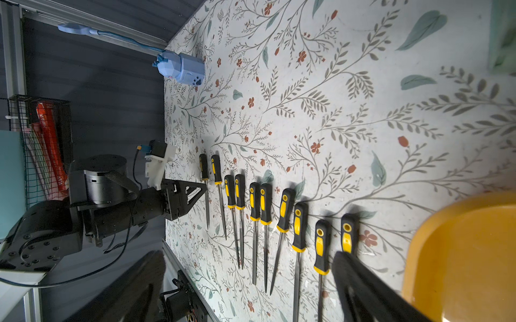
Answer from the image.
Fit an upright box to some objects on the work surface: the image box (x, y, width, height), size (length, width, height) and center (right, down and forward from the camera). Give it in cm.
1. black yellow handled file: [277, 188, 19, 45], [6.2, 1.5, 1.5], [4.3, 6.6, 26.2] cm
2. black yellow handled file: [260, 183, 12, 42], [6.1, 1.4, 1.5], [1.5, 6.4, 29.2] cm
3. black yellow handled file: [249, 182, 12, 39], [6.2, 1.3, 1.6], [-0.2, 6.4, 31.0] cm

